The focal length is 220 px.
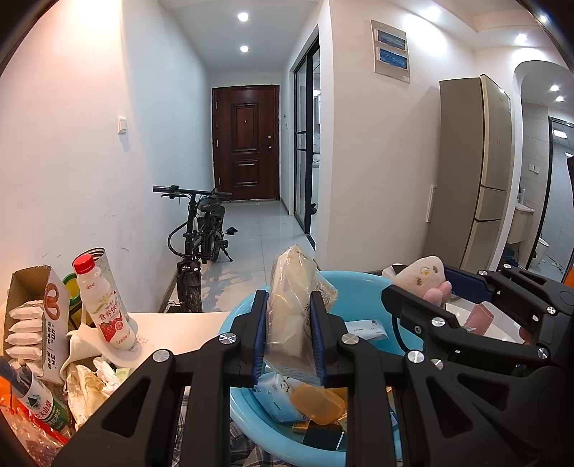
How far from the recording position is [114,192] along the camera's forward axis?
2.788 feet

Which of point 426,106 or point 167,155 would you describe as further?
point 167,155

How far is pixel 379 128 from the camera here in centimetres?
126.0

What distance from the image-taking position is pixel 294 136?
2759mm

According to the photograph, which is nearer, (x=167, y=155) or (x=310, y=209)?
(x=167, y=155)

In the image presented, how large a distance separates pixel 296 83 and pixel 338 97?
173.4cm

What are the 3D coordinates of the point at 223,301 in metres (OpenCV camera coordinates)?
(-0.454, 0.453, 1.525)

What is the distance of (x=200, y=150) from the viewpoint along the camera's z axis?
263.8 centimetres

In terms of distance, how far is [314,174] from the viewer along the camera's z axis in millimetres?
2443

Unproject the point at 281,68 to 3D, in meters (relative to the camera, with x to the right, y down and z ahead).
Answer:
(-0.075, -2.811, 2.821)

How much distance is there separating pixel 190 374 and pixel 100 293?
324 mm

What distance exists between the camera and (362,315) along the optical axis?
1.101 feet

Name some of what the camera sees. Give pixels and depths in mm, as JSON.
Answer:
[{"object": "red-capped milk drink bottle", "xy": [102, 298], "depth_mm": 252}, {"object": "tissue pack", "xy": [276, 392], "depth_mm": 204}, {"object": "orange plastic case", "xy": [317, 404], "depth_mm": 190}, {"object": "light blue basin", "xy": [362, 291], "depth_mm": 339}]

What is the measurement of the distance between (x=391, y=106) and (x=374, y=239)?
1.012 metres

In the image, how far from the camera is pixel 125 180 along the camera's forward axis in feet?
3.100

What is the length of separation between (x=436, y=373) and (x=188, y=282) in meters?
1.281

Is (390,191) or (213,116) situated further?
(213,116)

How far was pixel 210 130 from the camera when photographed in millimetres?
3195
